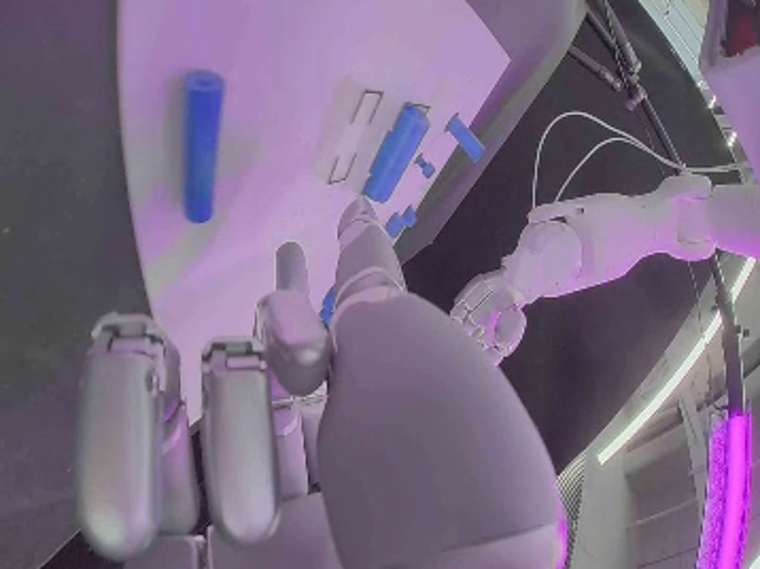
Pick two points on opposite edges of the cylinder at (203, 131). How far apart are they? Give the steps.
Actual size ≈ 4.9 cm
Edge pixels: (203, 71), (203, 221)
Size in the image = 221 - 71 = 150 px
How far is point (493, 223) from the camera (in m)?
0.733
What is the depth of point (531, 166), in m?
0.633
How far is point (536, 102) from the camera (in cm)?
55.2
